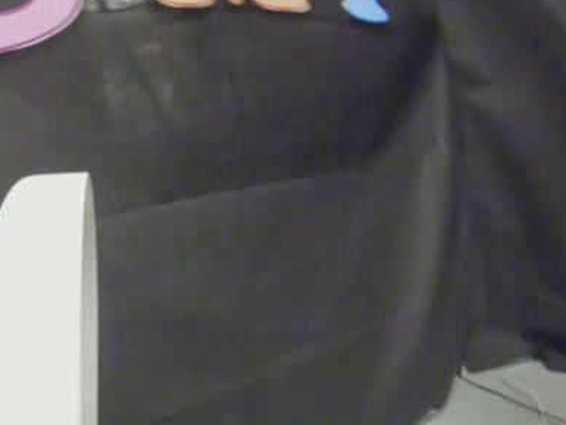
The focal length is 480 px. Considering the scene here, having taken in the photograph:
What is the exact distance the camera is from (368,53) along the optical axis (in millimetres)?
982

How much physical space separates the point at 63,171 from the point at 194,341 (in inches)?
14.58

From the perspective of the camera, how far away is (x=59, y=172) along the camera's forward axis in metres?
0.616

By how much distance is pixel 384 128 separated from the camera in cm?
101.4

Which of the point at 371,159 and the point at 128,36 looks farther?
the point at 371,159

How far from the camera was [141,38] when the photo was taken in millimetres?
683

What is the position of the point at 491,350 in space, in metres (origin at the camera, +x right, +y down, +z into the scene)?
(0.668, 0.397, 1.333)

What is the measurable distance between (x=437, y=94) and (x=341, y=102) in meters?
0.373

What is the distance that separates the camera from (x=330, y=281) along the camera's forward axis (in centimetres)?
92.9

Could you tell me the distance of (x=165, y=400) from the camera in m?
0.710

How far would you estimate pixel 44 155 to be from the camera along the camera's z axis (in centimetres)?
60.2

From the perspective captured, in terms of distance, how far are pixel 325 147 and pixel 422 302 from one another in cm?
46.1

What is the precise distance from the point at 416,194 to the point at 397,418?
60.4 centimetres

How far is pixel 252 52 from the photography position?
802 millimetres

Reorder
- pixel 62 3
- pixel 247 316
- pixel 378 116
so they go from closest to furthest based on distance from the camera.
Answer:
1. pixel 62 3
2. pixel 247 316
3. pixel 378 116

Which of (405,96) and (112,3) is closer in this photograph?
(112,3)

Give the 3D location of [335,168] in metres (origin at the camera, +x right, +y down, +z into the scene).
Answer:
(0.105, -0.099, 0.926)

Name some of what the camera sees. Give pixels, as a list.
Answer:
- white toilet lid (30,359)
